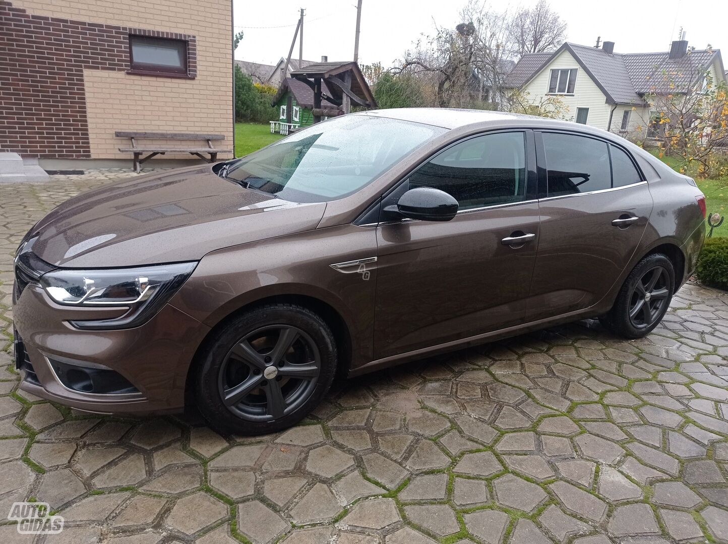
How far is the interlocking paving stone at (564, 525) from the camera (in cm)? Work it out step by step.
Edge pixels: (546, 509), (587, 531)
Actual span ≈ 19.7 cm
Apparent span = sqrt((587 - 546)^2 + (531 - 509)^2) = 47 px
Focal length ≈ 540 px
Distance = focal length * actual span / apparent span = 540 * 19.7 / 47 = 226.3 cm
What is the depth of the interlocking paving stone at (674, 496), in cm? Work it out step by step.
Edge pixels: (654, 492), (701, 500)
Actual span ≈ 22.6 cm
Apparent span = sqrt((701 - 654)^2 + (500 - 492)^2) = 48 px
Distance = focal length * actual span / apparent span = 540 * 22.6 / 48 = 254.2 cm
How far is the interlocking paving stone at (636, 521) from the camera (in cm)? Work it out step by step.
Edge pixels: (608, 527), (657, 523)
Actual span ≈ 21.3 cm
Apparent span = sqrt((657 - 608)^2 + (527 - 523)^2) = 49 px
Distance = focal length * actual span / apparent span = 540 * 21.3 / 49 = 234.7 cm
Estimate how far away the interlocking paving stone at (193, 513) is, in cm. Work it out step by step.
Edge pixels: (168, 525), (217, 499)
Actual span ≈ 22.5 cm
Apparent span = sqrt((217 - 168)^2 + (525 - 499)^2) = 55 px
Distance = focal length * actual span / apparent span = 540 * 22.5 / 55 = 220.9 cm
